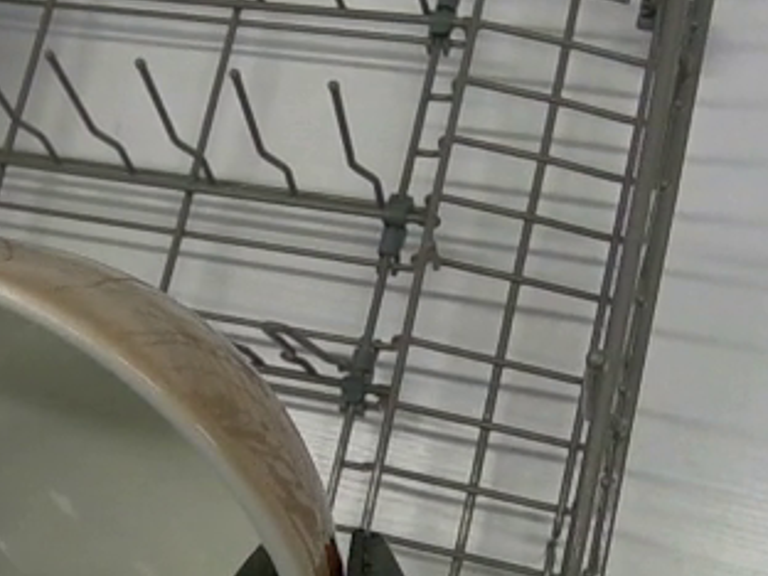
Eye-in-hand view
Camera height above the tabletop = 464mm
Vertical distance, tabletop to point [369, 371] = 26mm
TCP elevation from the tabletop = 317mm
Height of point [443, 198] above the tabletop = 30mm
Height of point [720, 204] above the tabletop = 0mm
